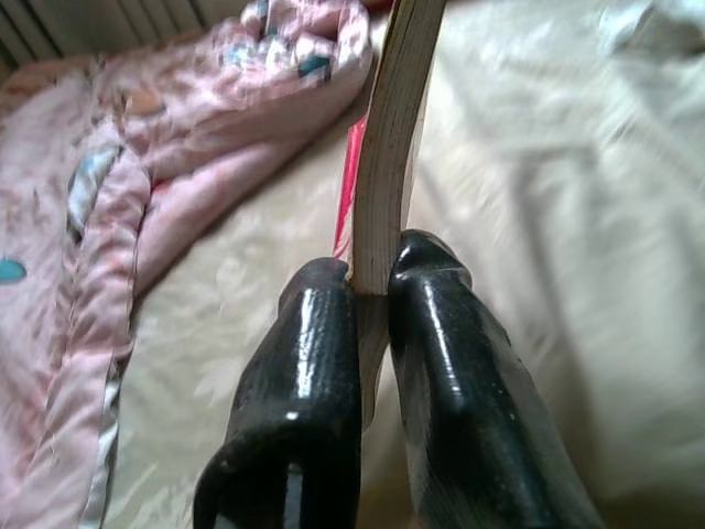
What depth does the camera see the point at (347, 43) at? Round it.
The point at (347, 43) sits about 59 centimeters away.
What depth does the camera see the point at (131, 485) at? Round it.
The point at (131, 485) sits about 23 centimeters away.
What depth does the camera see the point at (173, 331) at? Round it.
The point at (173, 331) sits about 31 centimeters away.
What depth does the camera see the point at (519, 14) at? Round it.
The point at (519, 14) sits about 61 centimeters away.
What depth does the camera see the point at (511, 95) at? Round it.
The point at (511, 95) sits about 45 centimeters away.
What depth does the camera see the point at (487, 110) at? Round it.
The point at (487, 110) sits about 43 centimeters away.
